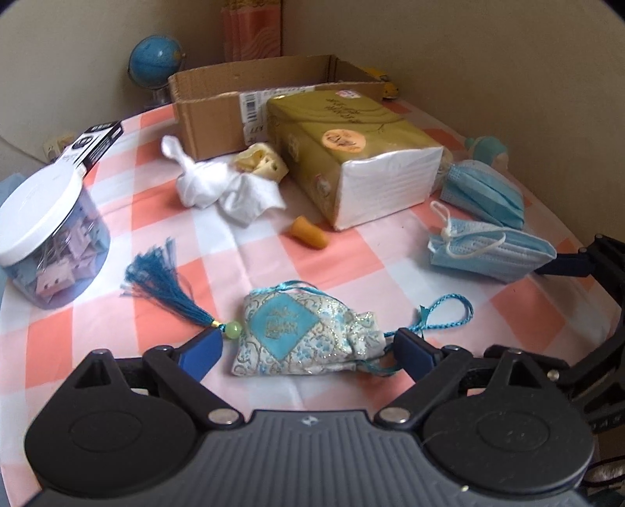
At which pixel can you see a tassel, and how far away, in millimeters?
(164, 282), 177 millimeters

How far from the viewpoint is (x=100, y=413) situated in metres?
0.050

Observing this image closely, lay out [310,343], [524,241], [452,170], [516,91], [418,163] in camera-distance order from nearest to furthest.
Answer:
[310,343]
[524,241]
[418,163]
[452,170]
[516,91]

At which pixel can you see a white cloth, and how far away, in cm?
[223, 185], 20.8 cm

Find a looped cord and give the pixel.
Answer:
(445,312)

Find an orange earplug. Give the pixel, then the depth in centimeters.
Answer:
[309, 231], 19.6 centimeters

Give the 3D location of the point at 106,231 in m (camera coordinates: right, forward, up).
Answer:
(-0.170, 0.199, 0.026)

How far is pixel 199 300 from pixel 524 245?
21.5 cm

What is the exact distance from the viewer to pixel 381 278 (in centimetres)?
18.6

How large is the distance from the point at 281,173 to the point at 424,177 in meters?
0.114

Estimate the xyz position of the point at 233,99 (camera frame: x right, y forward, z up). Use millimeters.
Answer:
(-70, 229, 149)

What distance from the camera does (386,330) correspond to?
162mm

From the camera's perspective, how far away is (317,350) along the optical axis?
5.14 inches

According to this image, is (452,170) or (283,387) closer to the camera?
(283,387)

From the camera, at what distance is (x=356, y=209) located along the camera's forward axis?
201mm

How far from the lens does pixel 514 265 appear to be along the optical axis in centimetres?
16.0

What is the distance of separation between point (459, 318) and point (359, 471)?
0.494 ft

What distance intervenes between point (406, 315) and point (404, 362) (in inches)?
2.03

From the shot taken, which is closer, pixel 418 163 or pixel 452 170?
pixel 418 163

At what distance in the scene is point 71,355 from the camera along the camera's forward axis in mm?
139

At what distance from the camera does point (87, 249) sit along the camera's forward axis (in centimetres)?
16.9

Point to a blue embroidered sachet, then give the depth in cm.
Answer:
(307, 334), 13.3 cm
